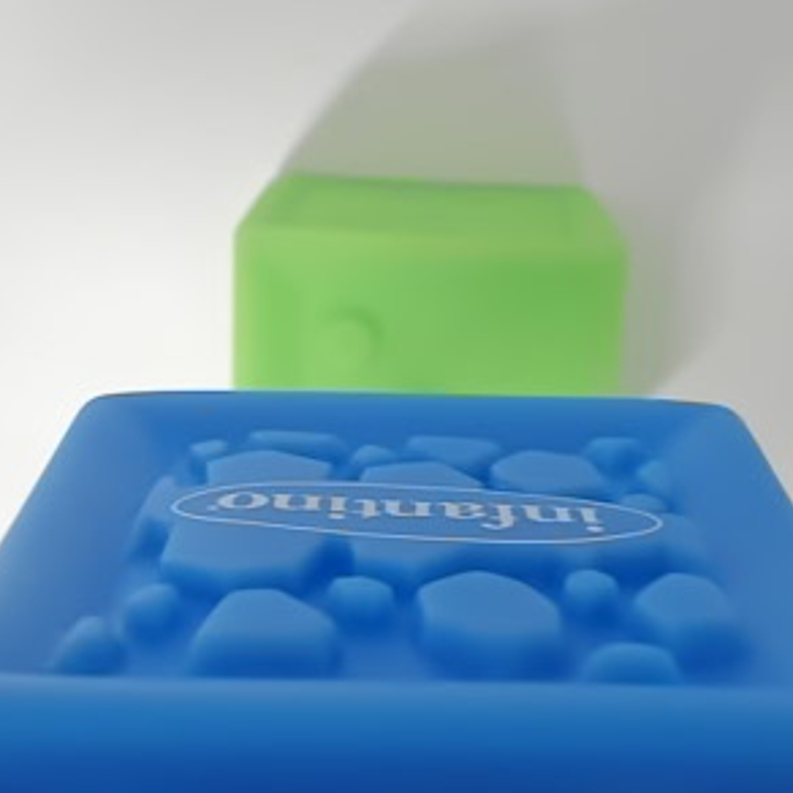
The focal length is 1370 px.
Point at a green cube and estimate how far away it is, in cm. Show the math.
Location: (446, 289)
Opposite edges: (236, 279), (624, 290)
Apparent size = √((624 − 236)² + (290 − 279)²) = 388 px
Actual size ≈ 5.3 cm
Depth = focal length × actual size ÷ apparent size = 1370 × 5.3 ÷ 388 = 18.7 cm
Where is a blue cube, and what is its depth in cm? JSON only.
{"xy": [490, 791], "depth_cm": 7.1}
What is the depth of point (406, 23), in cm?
22.6
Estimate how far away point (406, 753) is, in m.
0.07
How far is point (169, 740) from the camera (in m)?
0.07
